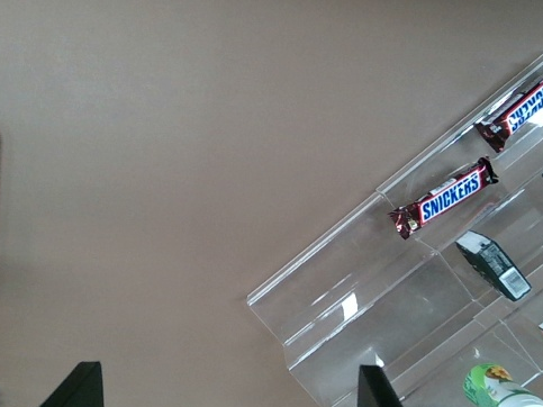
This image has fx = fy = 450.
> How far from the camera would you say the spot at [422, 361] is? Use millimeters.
610
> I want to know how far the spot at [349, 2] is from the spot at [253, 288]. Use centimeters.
39.0
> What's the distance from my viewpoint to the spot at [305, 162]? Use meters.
0.593
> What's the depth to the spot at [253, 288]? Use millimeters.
610
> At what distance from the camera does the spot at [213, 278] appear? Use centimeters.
60.8
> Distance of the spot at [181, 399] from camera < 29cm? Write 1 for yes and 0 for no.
0
